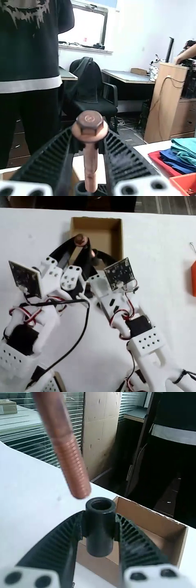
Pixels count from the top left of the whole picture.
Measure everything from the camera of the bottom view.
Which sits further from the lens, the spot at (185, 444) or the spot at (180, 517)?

spot at (180, 517)

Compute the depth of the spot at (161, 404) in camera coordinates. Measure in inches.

29.4

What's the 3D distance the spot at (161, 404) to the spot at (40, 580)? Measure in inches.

32.5

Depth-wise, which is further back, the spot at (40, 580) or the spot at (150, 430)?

spot at (150, 430)

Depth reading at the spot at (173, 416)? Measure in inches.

27.8

